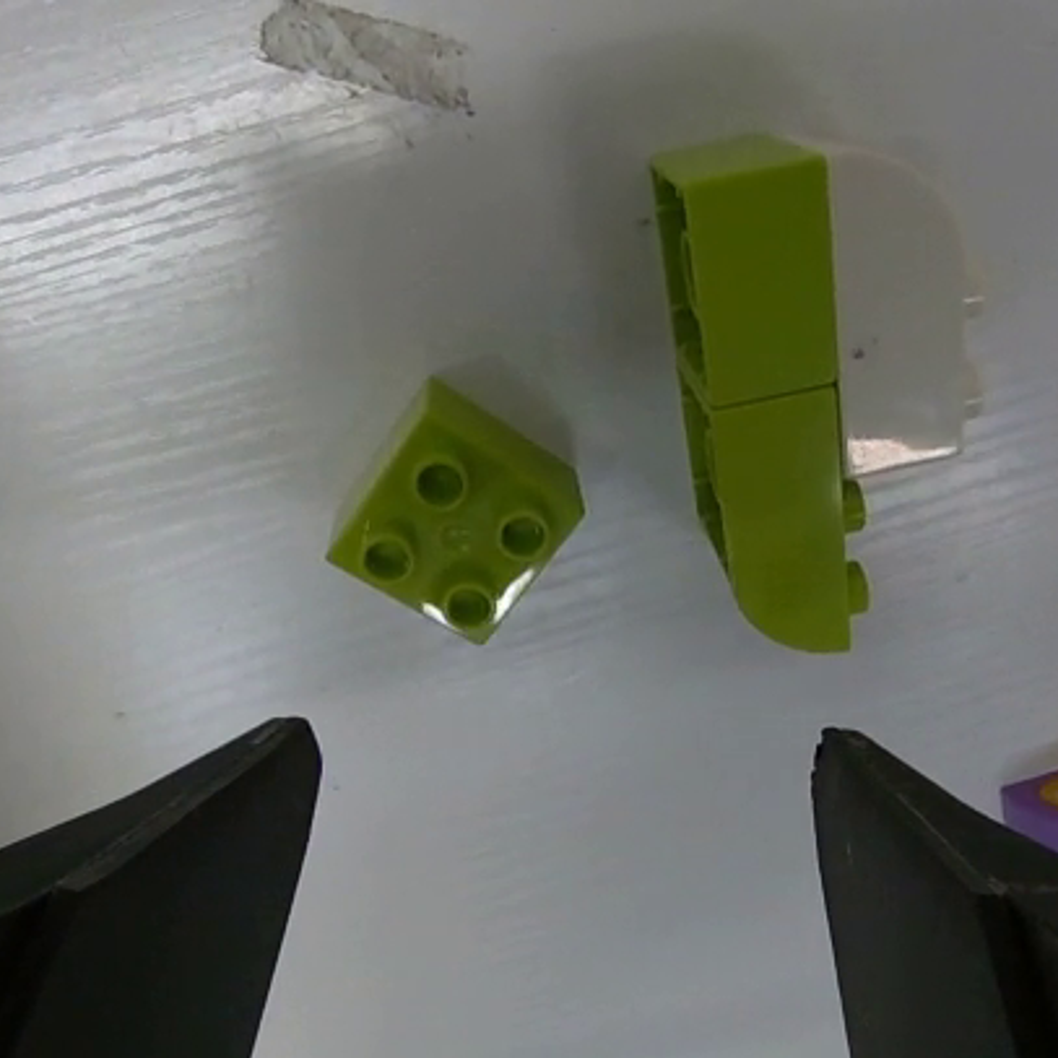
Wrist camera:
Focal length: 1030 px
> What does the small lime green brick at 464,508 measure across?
3.3 cm.
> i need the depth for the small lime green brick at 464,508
16.7 cm.
